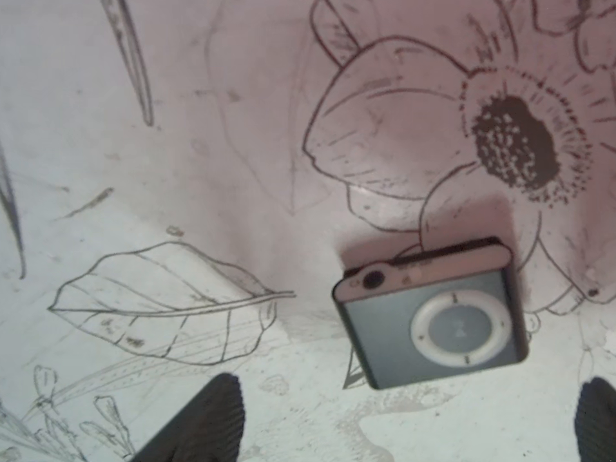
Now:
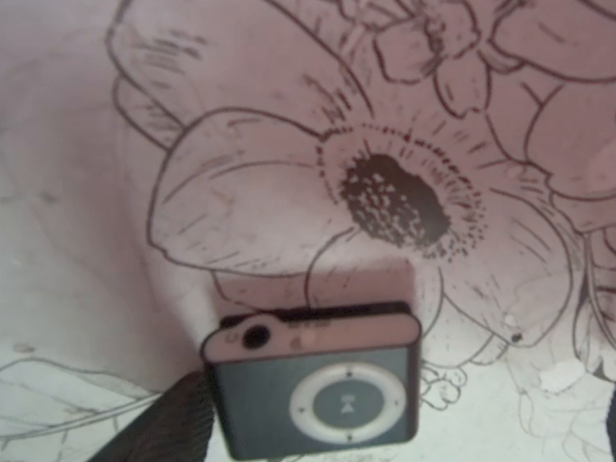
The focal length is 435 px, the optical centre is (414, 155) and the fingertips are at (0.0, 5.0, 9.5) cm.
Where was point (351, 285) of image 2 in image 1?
[461, 215]
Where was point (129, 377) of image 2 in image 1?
[253, 273]
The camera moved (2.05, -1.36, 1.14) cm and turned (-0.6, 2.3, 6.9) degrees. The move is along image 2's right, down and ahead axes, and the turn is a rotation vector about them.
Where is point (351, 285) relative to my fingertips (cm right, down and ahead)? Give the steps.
Same point in image 1: (461, 215)
Lens distortion: small
Without the rotation = (461, 215) rotated by (0.6, -2.3, -6.9) degrees = (450, 205)
Parallax in x = 450 - 351 = 99 px
Pixels from centre = 450 - 414 = 36 px
Depth = (focal length * move right - pixels from centre * move ahead) / parallax = (435 * 2.05 - 36 * 1.14) / 99 = (891.75 - 41.04) / 99 = 850.71 / 99 = 8.6 cm
Right of the camera ≈ -1.2 cm
Down from the camera ≈ 2.4 cm
Offset = (right, down, depth) - fingertips = (-1.2, 2.4, 8.6) - (0.0, 5.0, 9.5) = (-1.2, -2.6, -0.9) cm
Between the fingers? no
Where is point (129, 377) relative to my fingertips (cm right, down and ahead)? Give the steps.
Same point in image 1: (253, 273)
Lens distortion: small
Without the rotation = (253, 273) rotated by (0.6, -2.3, -6.9) degrees = (249, 290)
Parallax in x = 249 - 129 = 120 px
Pixels from centre = 249 - 414 = -165 px
Depth = (focal length * move right - pixels from centre * move ahead) / parallax = (435 * 2.05 - (-165) * 1.14) / 120 = (891.75 - (-188.1)) / 120 = 1079.85 / 120 = 9.0 cm
Right of the camera ≈ -5.9 cm
Down from the camera ≈ 4.3 cm
Offset = (right, down, depth) - fingertips = (-5.9, 4.3, 9.0) - (0.0, 5.0, 9.5) = (-5.9, -0.7, -0.5) cm
Between the fingers? no
